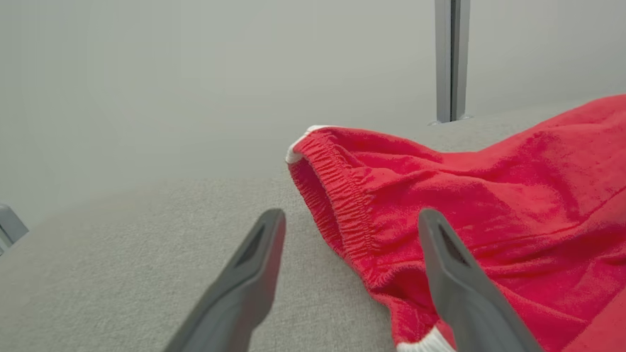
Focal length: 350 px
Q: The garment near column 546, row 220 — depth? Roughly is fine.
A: 173 mm
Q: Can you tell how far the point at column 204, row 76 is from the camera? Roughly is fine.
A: 689 mm
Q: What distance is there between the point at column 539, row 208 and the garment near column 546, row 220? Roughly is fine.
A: 8 mm
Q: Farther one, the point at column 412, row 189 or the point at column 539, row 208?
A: the point at column 412, row 189
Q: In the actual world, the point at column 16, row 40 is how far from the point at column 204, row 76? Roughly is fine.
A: 318 mm
